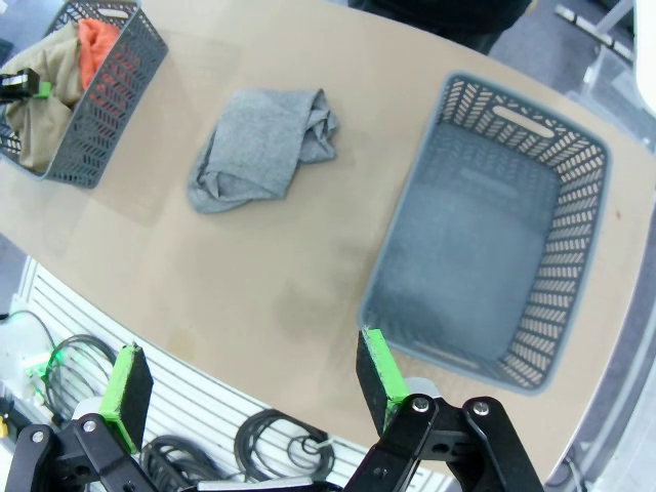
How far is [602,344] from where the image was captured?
16.87 inches

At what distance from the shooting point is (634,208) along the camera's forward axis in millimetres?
432

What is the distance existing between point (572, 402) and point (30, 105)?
88.1cm

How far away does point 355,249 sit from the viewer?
48.0 centimetres

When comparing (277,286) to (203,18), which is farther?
(203,18)

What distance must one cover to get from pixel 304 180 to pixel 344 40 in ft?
0.752

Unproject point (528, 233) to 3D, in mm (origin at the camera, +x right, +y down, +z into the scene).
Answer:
(270, -28, 451)

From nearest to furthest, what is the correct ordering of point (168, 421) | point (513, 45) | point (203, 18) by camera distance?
1. point (203, 18)
2. point (168, 421)
3. point (513, 45)

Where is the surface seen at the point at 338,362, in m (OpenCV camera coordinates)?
(0.015, 0.141, 0.475)

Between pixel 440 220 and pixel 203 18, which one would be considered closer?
pixel 440 220

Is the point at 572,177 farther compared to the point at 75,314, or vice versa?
the point at 75,314

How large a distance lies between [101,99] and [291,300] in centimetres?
40.5

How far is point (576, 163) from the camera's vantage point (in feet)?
1.294

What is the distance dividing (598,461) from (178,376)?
5.673 feet

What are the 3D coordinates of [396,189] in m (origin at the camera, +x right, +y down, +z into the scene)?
(0.090, -0.085, 0.477)

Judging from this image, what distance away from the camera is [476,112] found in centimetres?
41.3

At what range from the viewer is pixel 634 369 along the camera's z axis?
1172 mm

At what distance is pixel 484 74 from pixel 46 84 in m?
0.628

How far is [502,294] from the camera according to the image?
45.1cm

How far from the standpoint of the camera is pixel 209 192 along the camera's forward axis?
0.485 meters

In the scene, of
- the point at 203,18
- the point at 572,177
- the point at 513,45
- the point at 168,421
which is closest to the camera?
the point at 572,177

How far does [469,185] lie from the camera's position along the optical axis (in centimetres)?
46.3

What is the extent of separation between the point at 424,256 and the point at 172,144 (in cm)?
40.0
